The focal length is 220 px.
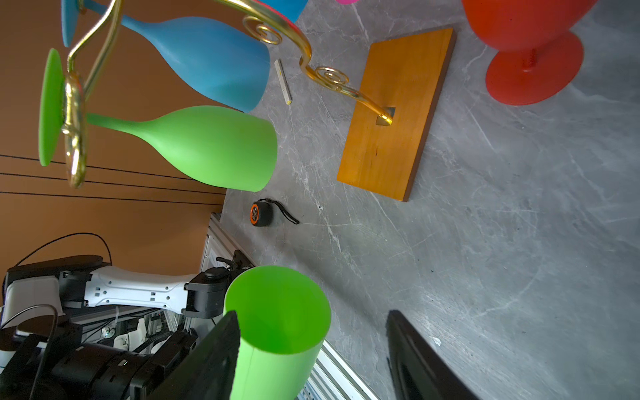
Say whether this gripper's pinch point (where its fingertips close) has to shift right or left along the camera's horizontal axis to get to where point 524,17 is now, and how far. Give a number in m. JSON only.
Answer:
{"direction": "right", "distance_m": 0.130}

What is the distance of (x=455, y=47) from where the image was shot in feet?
0.961

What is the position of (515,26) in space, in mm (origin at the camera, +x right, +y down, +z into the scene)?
(132, -101, 145)

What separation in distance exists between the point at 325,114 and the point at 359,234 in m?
0.229

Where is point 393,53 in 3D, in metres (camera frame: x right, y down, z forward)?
(0.120, -0.193, 0.330)

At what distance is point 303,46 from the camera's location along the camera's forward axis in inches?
7.21

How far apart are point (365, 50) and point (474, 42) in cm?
16.7

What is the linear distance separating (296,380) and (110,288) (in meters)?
0.478

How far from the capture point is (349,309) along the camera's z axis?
369mm

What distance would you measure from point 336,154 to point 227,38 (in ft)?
0.784

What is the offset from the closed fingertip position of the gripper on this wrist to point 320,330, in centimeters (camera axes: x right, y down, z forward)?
(0.7, 4.4, 7.1)

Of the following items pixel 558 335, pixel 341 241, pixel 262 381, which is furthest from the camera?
pixel 341 241

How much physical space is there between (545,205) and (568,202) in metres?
0.016

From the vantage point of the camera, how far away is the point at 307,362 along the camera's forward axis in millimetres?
158

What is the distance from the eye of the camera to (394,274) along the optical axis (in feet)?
1.061

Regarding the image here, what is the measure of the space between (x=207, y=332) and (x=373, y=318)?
0.617 m

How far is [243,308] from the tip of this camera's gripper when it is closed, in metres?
0.094

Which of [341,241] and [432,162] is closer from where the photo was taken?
[432,162]

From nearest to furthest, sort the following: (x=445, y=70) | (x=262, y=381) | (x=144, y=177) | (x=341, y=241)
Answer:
(x=262, y=381) < (x=445, y=70) < (x=341, y=241) < (x=144, y=177)

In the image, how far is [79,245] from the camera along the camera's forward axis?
572mm

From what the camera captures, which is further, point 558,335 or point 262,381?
point 558,335

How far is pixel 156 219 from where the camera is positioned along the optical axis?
26.40 inches

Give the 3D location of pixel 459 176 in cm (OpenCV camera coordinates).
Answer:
(18.2, -2.0, 27.8)

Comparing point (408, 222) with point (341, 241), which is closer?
point (408, 222)

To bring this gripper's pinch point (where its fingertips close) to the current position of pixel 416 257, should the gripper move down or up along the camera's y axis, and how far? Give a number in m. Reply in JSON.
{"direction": "down", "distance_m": 0.031}

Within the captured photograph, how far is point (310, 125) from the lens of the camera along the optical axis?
0.472 meters

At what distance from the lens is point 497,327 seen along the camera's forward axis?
242 millimetres
